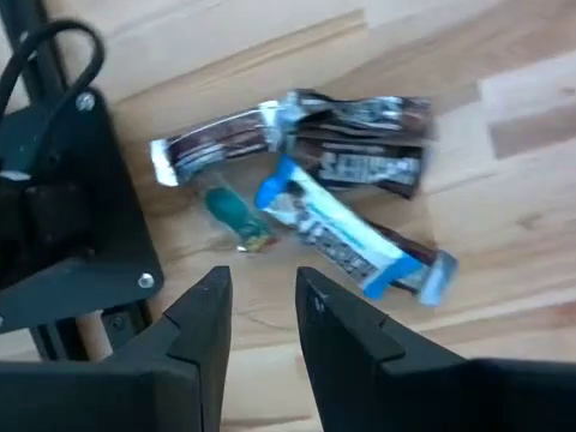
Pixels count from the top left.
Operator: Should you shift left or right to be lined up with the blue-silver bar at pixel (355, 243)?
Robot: right
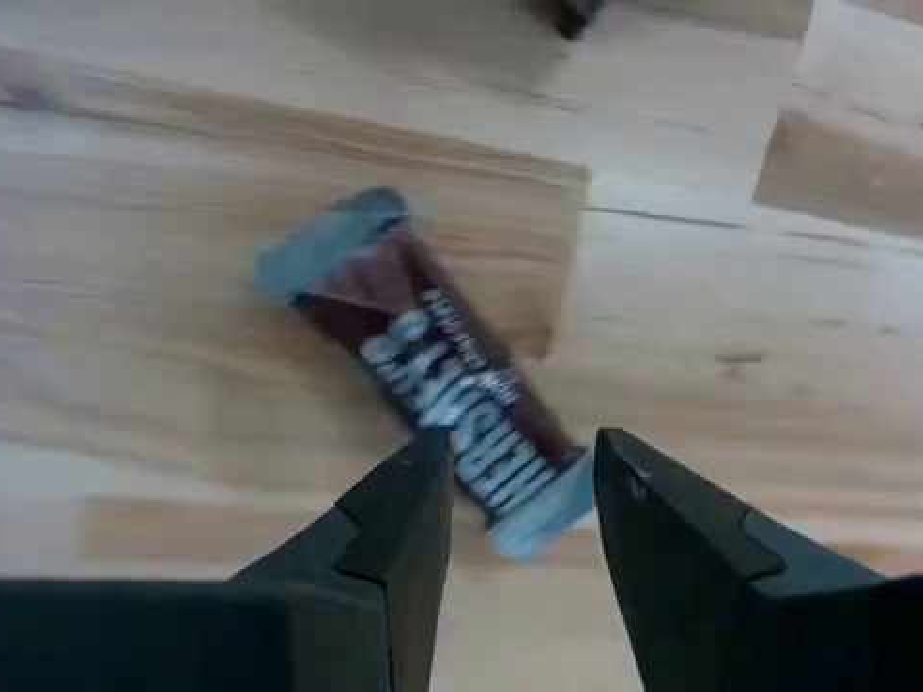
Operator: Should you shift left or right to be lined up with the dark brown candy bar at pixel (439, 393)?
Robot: left
